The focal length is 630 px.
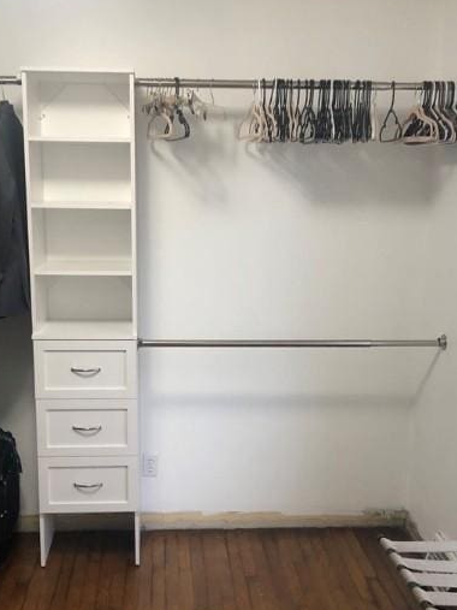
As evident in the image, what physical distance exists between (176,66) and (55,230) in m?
0.87

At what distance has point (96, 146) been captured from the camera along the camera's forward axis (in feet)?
8.95

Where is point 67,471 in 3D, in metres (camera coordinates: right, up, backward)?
(-0.68, -0.71, -2.62)

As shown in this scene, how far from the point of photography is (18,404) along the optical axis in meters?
2.91

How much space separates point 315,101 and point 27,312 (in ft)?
4.80

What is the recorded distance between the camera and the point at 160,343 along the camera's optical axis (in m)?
2.64

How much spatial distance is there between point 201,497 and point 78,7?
2.27 m

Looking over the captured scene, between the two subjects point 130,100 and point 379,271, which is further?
point 379,271

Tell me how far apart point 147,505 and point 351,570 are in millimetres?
997

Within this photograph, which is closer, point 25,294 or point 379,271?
point 25,294

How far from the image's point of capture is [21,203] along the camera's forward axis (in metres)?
2.49

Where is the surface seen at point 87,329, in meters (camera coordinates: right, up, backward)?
(-0.60, -0.10, -2.66)

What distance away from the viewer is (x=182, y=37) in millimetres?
2728

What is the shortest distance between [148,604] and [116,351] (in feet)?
3.37

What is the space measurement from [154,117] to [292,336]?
1.16m

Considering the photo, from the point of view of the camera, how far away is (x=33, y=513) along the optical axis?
299 cm

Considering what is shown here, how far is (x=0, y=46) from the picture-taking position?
8.71ft

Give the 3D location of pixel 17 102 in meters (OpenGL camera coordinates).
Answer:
(-0.90, 0.86, -2.68)

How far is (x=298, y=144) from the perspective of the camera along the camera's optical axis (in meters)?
2.84

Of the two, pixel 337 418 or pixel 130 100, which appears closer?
pixel 130 100

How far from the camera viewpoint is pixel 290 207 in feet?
9.45
